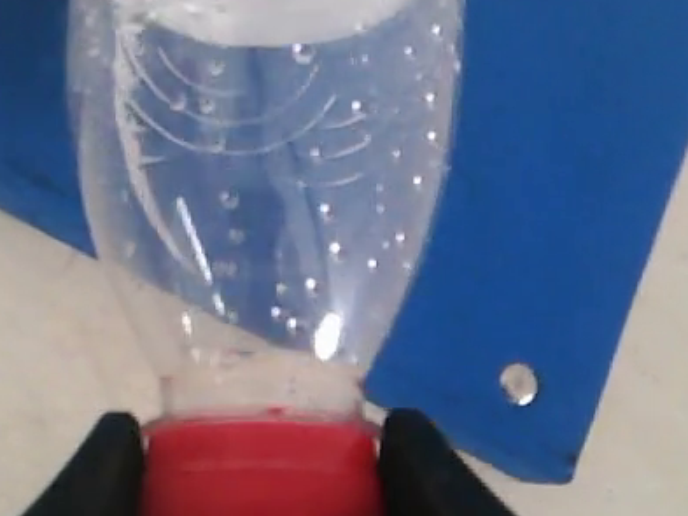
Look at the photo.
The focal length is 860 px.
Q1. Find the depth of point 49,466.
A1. 18.6 cm

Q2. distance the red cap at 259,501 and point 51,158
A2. 9.8 cm

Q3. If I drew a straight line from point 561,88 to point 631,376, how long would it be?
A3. 7.2 cm

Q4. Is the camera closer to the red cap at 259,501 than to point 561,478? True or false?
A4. true

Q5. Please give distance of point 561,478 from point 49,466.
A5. 10.9 cm

